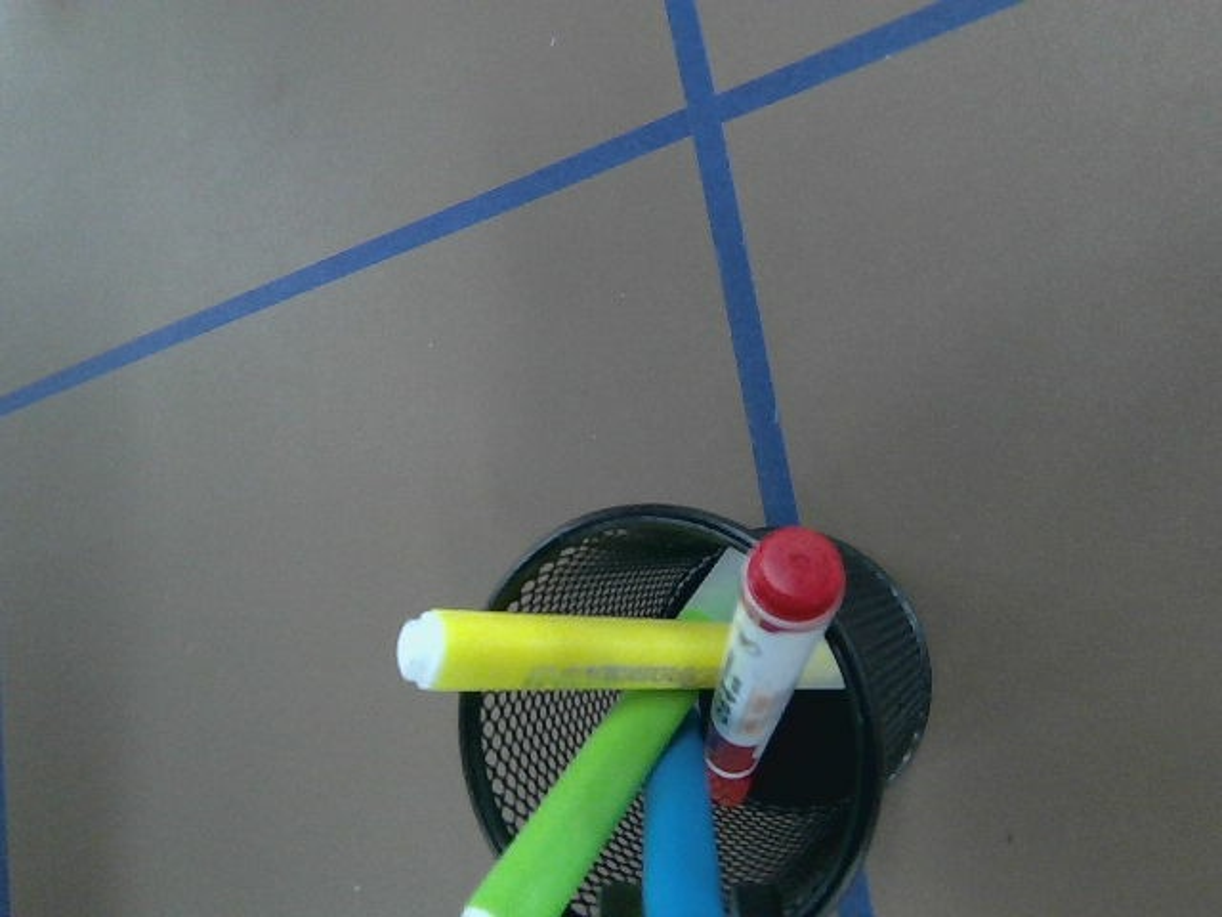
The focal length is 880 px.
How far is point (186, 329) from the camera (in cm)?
38.8
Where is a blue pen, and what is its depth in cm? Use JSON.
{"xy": [680, 883], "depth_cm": 14.5}
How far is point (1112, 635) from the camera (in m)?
0.22
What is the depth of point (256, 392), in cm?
36.5
